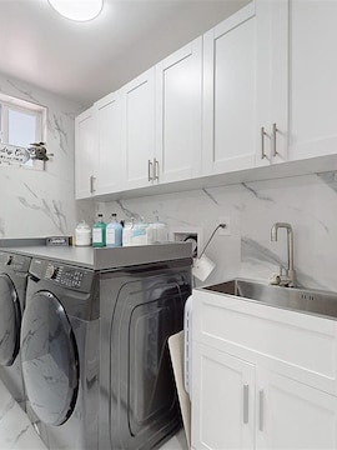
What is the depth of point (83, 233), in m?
2.246
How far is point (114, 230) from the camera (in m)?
2.020
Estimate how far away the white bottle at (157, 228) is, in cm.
197.6
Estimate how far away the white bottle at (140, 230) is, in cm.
185.8
